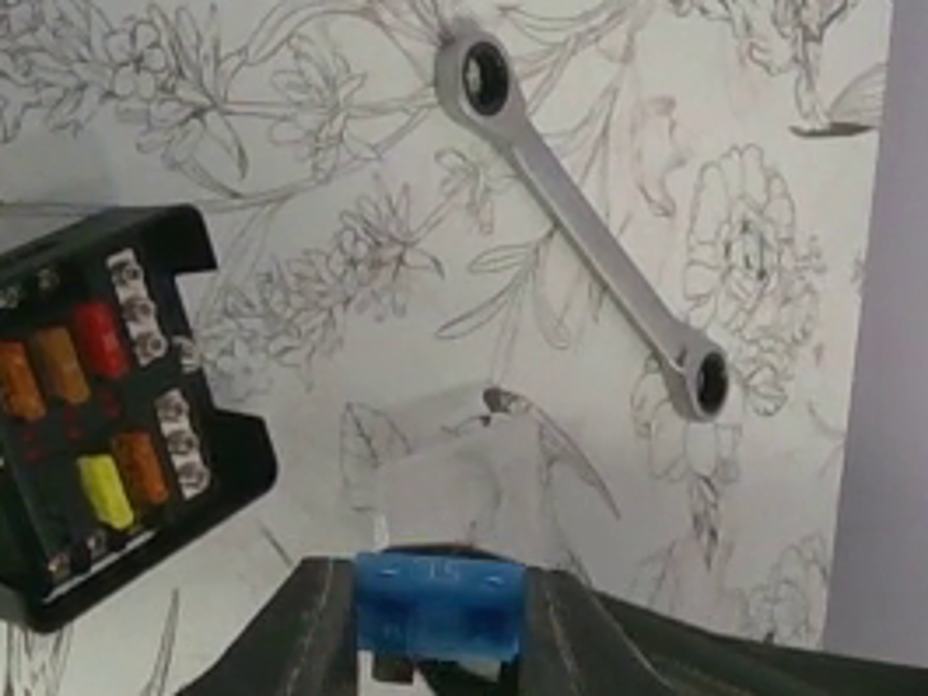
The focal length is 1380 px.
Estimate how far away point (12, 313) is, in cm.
33.6
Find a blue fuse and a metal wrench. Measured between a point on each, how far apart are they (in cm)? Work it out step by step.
Blue fuse: at (421, 606), depth ≈ 14.5 cm
Metal wrench: at (474, 75), depth ≈ 49.3 cm
Difference in the image plane ≈ 14.6 cm
Depth difference = 49.3 - 14.5 = 34.8 cm
Total distance = √(difference in the image plane² + depth difference²) = √(14.6² + 34.8²) = 37.7 cm
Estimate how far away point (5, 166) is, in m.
0.355
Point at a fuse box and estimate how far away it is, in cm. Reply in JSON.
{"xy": [71, 449], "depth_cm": 34.6}
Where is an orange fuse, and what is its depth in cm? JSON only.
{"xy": [8, 361], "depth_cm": 32.5}
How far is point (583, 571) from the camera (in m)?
0.573
